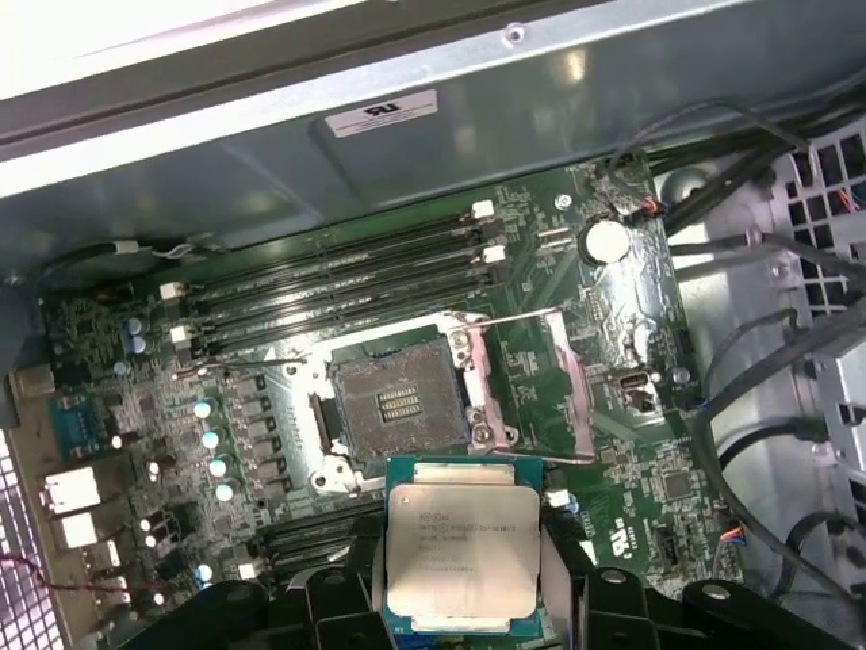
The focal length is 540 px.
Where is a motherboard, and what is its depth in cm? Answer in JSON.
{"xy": [629, 467], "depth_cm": 26.0}
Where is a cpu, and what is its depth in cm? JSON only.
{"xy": [460, 561], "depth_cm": 14.6}
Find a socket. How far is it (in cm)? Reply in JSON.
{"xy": [399, 408], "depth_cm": 25.7}
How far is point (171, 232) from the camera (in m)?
0.221
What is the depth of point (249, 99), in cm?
11.0
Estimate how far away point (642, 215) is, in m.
0.246
